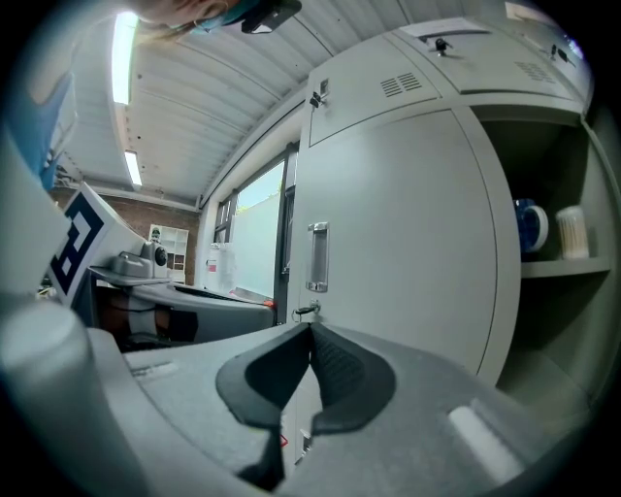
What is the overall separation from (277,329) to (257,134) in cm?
214.7

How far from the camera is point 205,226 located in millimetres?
2993

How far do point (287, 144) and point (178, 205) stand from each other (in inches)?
137.08

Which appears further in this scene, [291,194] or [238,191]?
[238,191]

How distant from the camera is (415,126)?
0.144m

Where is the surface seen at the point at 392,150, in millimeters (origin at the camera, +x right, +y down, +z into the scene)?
(113, -136, 168)

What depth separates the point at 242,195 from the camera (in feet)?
8.336

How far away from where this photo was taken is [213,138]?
5.364 feet

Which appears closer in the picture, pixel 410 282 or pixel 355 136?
pixel 410 282

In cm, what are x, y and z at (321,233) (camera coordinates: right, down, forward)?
(1.6, -2.3, 23.2)

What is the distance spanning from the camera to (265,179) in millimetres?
2023

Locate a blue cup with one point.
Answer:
(529, 224)

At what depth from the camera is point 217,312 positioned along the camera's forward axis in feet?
0.268

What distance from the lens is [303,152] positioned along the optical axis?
29.2cm

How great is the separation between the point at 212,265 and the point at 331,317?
1.266 metres

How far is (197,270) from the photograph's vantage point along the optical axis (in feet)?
10.189

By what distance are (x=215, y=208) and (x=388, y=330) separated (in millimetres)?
4041

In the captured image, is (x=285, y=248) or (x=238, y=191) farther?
(x=238, y=191)
